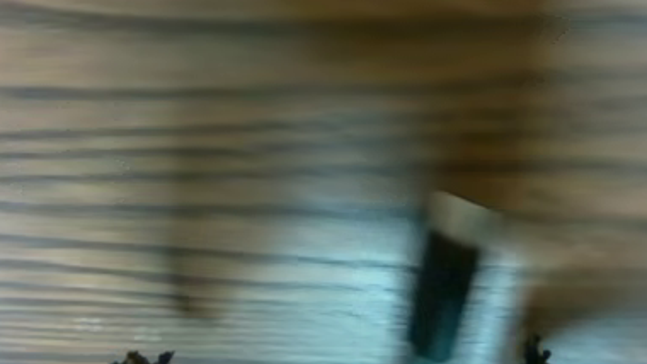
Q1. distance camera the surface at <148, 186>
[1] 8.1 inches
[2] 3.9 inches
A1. 2

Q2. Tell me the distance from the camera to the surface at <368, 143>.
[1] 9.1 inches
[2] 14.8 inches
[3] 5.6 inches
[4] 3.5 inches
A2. 4

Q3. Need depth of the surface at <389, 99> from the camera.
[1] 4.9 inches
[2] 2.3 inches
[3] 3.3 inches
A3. 3

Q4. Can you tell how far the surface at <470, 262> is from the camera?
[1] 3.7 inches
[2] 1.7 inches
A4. 1

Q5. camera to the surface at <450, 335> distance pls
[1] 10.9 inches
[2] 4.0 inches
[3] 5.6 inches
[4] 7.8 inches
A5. 2

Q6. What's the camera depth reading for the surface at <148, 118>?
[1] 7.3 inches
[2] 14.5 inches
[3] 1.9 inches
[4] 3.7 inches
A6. 4

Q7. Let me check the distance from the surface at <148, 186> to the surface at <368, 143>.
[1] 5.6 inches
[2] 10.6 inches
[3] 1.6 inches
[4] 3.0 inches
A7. 3

